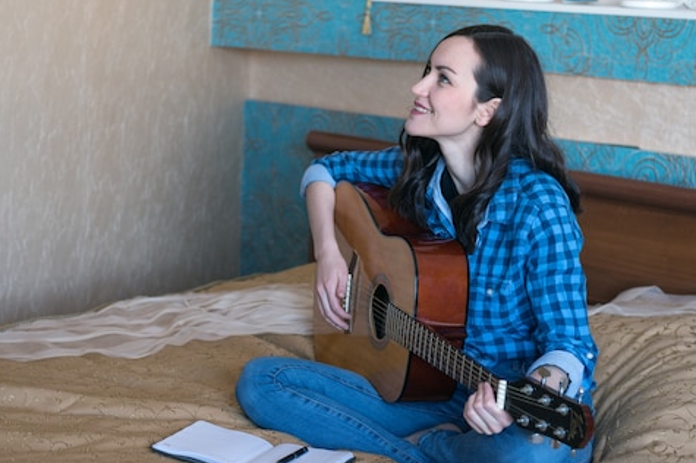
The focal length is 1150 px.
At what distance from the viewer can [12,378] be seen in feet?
6.82

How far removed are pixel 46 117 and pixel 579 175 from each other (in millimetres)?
1315

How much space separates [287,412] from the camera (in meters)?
1.95

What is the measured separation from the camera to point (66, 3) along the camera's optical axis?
2.88m

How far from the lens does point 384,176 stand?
235 cm

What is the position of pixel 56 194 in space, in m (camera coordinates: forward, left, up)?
(2.95, 0.75, 0.10)

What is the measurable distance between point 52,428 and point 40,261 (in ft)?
3.74

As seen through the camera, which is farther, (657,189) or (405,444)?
(657,189)

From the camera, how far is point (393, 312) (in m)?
1.98

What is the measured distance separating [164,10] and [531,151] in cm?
156

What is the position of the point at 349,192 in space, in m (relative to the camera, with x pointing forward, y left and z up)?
(2.30, 0.00, 0.08)

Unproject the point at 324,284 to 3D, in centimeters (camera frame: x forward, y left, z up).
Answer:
(224, 5, -10)

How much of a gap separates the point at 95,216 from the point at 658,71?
4.93 feet

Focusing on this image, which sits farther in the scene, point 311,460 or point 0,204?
point 0,204

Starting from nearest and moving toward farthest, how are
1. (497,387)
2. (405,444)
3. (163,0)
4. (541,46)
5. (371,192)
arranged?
1. (497,387)
2. (405,444)
3. (371,192)
4. (541,46)
5. (163,0)

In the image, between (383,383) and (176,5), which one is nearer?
(383,383)

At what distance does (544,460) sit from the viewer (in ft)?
5.72

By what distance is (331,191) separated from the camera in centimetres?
236

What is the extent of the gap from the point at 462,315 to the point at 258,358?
420 millimetres

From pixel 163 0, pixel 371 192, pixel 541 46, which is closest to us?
pixel 371 192

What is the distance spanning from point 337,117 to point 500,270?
1.44m

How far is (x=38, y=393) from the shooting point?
1983 millimetres

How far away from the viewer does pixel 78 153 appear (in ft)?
9.84
